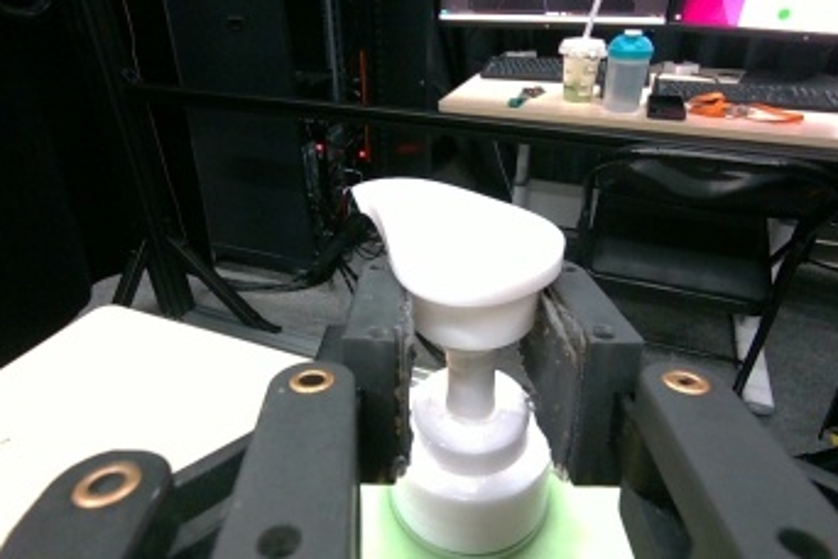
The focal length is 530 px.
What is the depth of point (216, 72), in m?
1.535
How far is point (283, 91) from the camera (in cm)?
152.4
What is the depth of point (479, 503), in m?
0.124
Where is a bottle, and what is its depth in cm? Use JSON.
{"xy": [630, 50], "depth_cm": 106.0}
